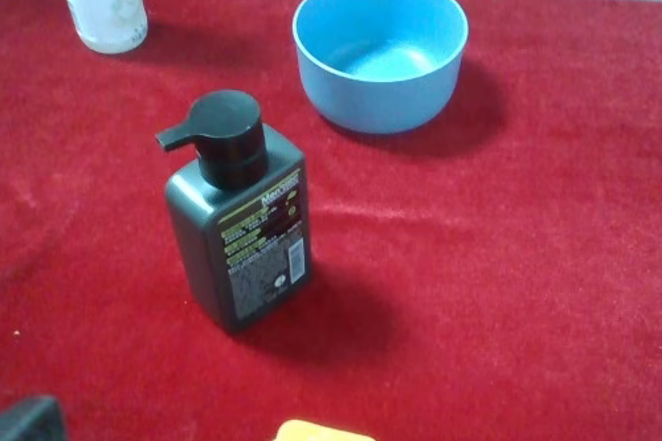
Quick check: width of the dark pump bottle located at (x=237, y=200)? Approximately 67mm
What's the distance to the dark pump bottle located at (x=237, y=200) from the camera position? Approximately 362mm
